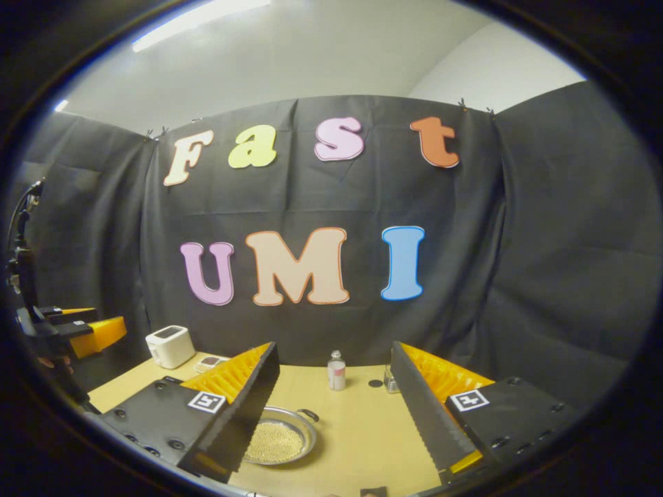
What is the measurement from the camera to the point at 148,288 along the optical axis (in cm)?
80.6

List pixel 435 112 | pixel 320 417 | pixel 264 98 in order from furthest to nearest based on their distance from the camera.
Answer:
pixel 264 98 > pixel 435 112 > pixel 320 417

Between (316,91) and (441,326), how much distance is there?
2041 mm

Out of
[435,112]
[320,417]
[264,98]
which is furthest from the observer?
[264,98]

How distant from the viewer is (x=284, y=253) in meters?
0.759

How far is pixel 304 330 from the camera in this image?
805 mm

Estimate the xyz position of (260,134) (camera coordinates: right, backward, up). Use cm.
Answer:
(-27.5, -71.3, 49.3)

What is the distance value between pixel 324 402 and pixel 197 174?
1.081 metres

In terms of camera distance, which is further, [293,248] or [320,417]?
[293,248]

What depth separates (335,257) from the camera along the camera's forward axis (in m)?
0.758

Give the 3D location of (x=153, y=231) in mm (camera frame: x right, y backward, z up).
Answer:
(-822, -776, 95)

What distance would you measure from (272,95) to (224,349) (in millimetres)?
2054

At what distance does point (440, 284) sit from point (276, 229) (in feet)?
2.142

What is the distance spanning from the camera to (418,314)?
78.8 centimetres

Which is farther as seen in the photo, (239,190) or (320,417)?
(239,190)

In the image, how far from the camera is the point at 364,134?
704mm

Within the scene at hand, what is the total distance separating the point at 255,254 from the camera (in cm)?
76.7

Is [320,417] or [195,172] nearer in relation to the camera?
[320,417]

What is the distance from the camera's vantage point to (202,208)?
2.463 feet

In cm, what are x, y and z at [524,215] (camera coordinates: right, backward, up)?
(78.3, -63.5, 16.3)

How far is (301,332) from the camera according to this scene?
0.806 m

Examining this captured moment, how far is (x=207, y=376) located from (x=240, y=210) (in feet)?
2.459

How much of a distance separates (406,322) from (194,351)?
0.977 m
